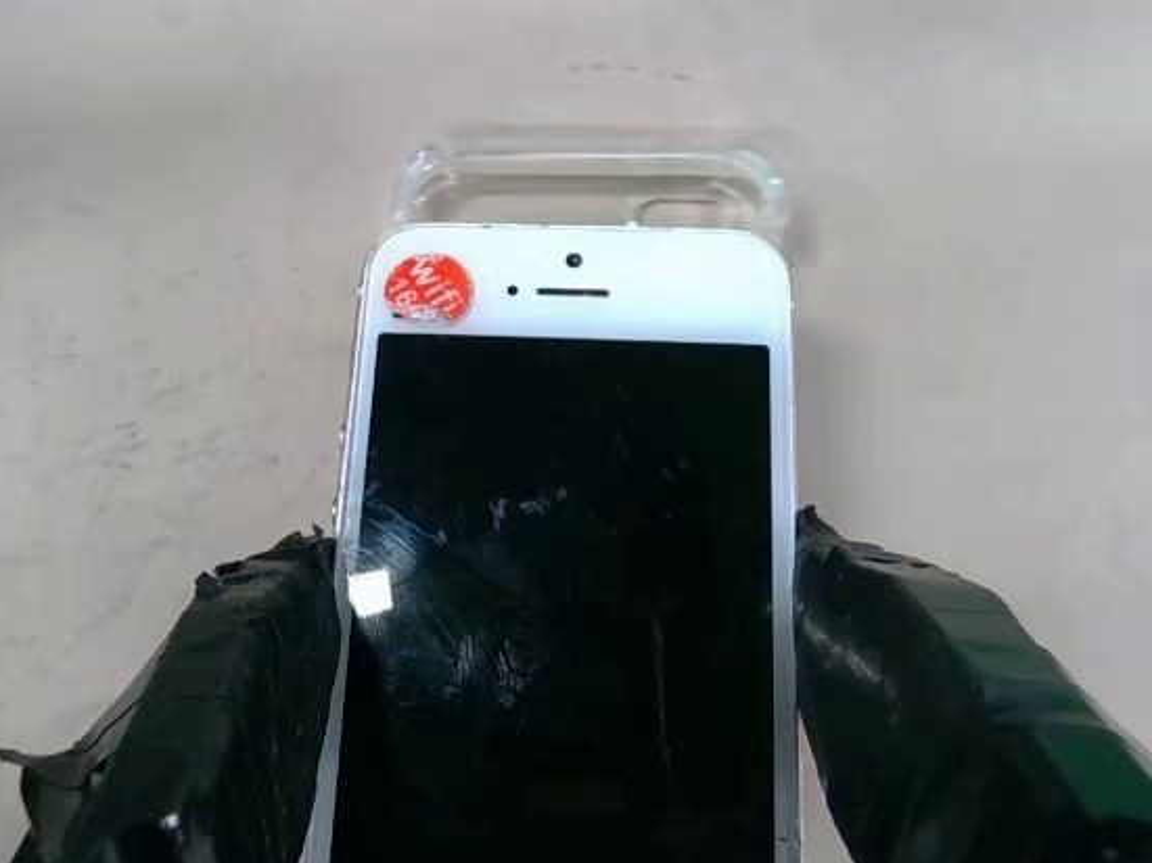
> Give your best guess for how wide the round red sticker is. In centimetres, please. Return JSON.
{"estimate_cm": 1.1}
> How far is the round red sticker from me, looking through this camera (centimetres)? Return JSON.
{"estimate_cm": 10.5}
